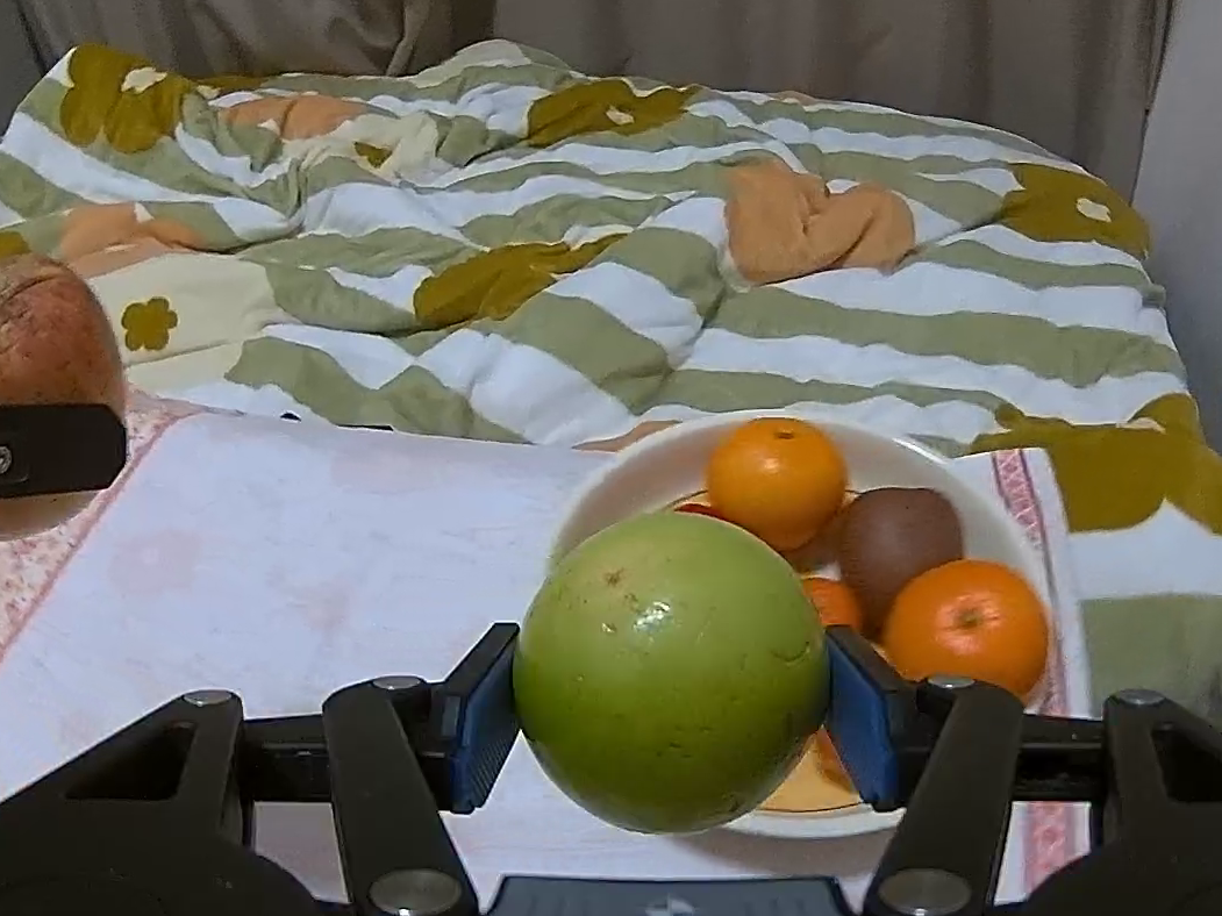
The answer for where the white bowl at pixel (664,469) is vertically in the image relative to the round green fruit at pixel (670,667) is up.
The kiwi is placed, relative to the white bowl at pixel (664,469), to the right in this shot.
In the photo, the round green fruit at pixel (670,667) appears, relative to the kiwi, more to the left.
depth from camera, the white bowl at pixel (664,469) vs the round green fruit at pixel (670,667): farther
